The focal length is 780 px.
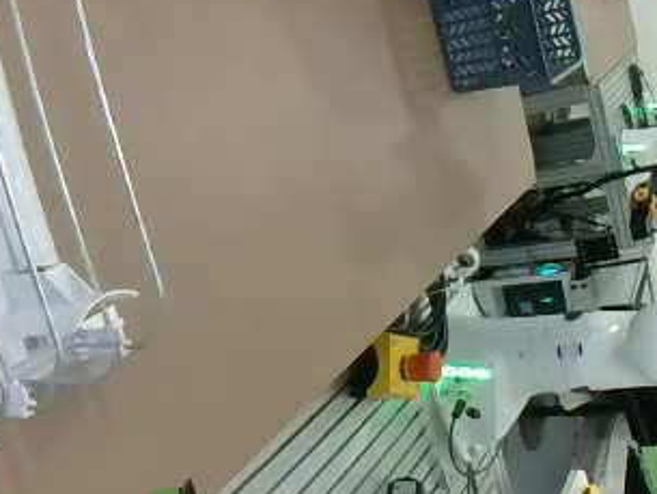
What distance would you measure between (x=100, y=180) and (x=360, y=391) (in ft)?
1.808

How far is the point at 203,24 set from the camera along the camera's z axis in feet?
1.827

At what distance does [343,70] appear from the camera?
72.2 centimetres

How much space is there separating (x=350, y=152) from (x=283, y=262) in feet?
0.501

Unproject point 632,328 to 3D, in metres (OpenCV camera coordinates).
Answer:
(0.392, 0.107, 0.959)

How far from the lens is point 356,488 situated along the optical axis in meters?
0.917

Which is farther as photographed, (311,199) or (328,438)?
(328,438)

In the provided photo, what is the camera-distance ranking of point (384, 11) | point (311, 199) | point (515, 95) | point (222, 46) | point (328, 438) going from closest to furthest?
1. point (222, 46)
2. point (311, 199)
3. point (384, 11)
4. point (328, 438)
5. point (515, 95)

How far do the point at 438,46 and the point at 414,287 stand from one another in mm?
310

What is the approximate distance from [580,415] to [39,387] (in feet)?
12.637

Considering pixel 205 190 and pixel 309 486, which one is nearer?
pixel 205 190

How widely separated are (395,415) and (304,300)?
0.434 m

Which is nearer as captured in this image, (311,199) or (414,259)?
(311,199)

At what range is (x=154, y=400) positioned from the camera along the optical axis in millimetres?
481

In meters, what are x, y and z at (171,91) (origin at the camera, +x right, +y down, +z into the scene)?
(-0.108, -0.105, 0.522)

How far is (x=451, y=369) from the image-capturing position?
1.072 m

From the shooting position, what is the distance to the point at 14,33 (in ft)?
1.351

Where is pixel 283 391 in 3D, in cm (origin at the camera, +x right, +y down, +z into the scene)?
(-3.5, 11.1, 59.6)

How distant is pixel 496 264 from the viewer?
3027mm

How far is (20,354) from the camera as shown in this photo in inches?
15.22

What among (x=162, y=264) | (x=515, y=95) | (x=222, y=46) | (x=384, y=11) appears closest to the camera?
(x=162, y=264)

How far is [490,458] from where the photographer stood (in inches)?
48.72

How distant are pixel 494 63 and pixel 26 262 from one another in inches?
25.34
